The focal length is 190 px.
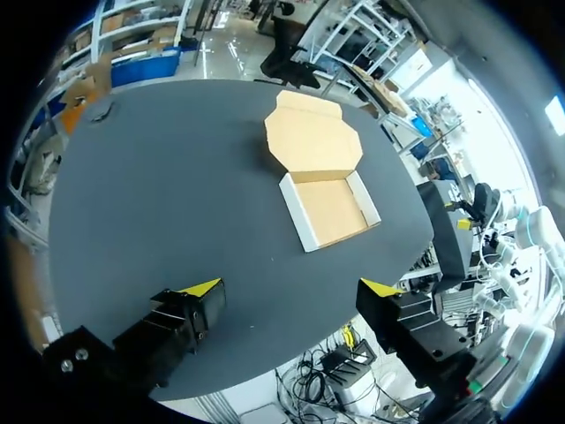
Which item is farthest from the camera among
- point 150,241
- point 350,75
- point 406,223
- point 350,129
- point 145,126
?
point 350,75

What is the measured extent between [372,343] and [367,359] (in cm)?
16.3

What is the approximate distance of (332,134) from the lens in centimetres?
39.0

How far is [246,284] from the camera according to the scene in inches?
10.33

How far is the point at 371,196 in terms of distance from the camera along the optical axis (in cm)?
48.4

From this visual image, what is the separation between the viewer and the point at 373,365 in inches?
42.17

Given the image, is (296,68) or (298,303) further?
(296,68)

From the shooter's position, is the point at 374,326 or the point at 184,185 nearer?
the point at 374,326

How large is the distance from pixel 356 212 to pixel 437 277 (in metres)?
1.672

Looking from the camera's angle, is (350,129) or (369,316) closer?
(369,316)

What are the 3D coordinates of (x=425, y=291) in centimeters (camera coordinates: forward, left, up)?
(130.0, -125.3, -67.7)

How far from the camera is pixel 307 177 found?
0.371m

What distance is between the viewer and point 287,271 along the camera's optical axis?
0.299 m

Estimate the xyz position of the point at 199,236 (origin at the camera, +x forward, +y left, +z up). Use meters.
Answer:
(0.257, 0.139, -0.027)

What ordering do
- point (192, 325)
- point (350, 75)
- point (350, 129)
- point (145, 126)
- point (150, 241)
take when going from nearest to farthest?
point (192, 325), point (150, 241), point (145, 126), point (350, 129), point (350, 75)

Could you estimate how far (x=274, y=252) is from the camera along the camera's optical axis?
302 millimetres

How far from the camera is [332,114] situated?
0.395 meters

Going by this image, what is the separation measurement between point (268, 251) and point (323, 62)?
10.639 feet

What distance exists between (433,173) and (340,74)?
285.0 centimetres

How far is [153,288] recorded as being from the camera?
196mm

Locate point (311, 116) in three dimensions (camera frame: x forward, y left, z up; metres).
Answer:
(0.364, -0.045, 0.226)

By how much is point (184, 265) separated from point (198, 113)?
0.331 meters

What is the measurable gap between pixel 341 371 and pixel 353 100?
3.759 meters
